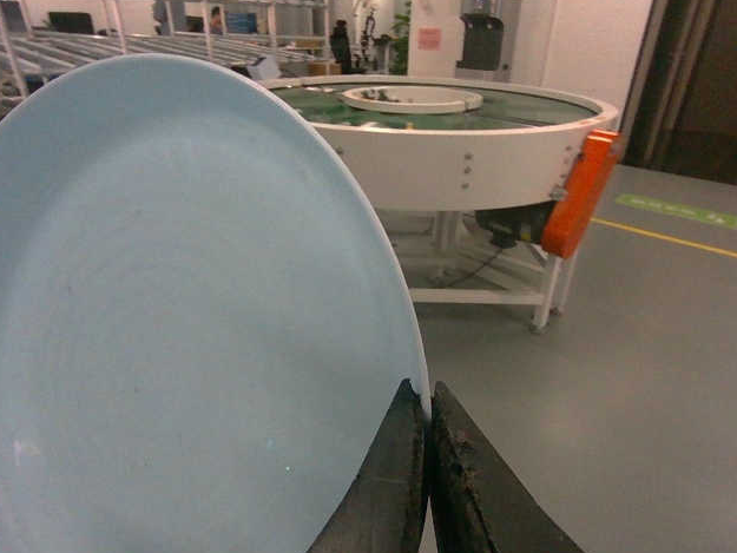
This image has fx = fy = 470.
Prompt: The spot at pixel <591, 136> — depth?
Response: 1475 mm

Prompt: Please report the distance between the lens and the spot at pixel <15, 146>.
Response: 148 mm

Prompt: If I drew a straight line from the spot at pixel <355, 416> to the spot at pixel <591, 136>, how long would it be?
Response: 1612 mm

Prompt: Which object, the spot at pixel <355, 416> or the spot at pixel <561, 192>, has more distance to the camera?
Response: the spot at pixel <561, 192>

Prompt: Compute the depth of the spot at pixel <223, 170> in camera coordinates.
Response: 133 mm

